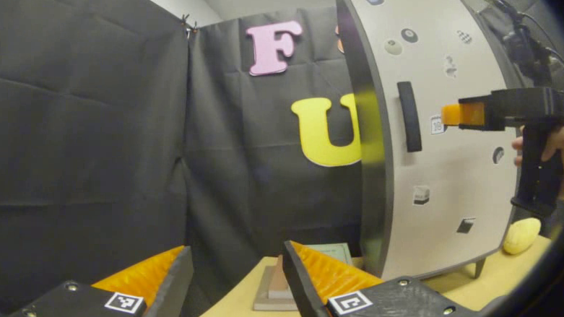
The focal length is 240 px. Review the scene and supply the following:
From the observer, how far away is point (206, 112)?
1.033 metres

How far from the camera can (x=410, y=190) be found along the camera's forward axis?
44.2 cm

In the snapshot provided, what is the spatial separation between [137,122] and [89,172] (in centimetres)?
31.4

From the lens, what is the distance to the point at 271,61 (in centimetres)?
103.9

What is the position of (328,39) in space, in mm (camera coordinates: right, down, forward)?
(265, -667, 1013)

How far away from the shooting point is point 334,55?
1000 mm

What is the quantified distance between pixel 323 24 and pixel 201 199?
3.892 feet

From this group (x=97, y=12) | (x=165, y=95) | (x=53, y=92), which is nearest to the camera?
(x=53, y=92)

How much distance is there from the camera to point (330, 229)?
3.119 ft

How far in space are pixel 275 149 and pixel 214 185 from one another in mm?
333

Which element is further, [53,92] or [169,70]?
[169,70]

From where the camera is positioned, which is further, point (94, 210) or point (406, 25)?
point (94, 210)

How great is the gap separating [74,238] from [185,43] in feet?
4.089

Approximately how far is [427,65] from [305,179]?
69.4 centimetres

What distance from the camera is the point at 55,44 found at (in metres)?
0.367

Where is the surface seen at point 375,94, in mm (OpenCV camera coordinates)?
(212, -151, 464)

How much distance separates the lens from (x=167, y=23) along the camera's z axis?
36.52 inches

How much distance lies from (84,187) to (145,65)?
650mm

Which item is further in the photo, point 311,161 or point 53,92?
point 311,161

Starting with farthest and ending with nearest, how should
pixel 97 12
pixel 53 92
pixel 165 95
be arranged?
pixel 165 95 > pixel 97 12 > pixel 53 92

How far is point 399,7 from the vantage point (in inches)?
16.68

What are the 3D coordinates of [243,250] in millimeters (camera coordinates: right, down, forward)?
(-160, 506, 1013)

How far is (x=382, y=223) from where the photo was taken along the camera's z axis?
48.1 cm
